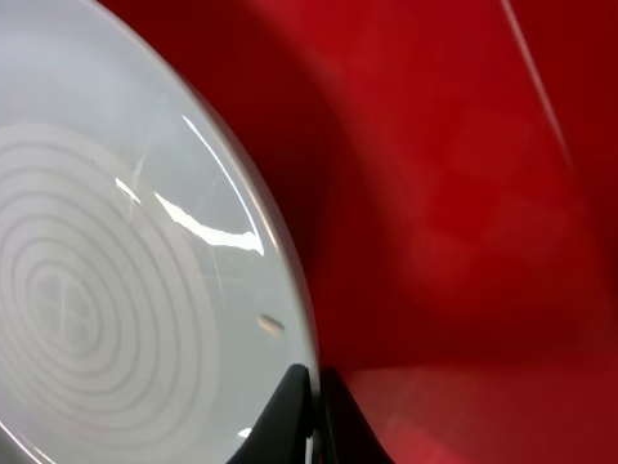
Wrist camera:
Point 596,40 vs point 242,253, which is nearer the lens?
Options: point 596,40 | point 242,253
point 596,40
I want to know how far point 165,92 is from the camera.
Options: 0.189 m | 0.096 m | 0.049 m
0.096 m
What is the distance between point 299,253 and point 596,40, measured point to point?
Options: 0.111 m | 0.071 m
0.071 m
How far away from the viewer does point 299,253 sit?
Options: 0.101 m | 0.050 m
0.101 m
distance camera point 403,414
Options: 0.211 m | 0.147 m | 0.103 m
0.103 m
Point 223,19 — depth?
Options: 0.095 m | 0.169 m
0.095 m
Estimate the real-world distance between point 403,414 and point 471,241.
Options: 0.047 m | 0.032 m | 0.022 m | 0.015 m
0.047 m
